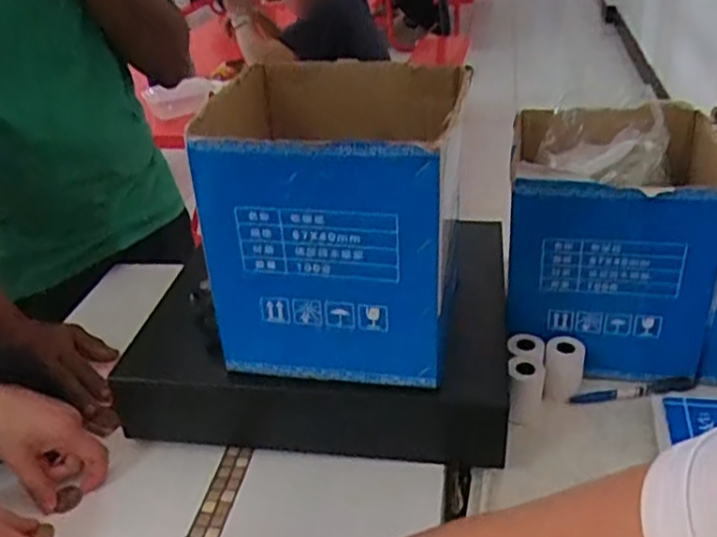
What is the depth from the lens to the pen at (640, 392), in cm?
69.2
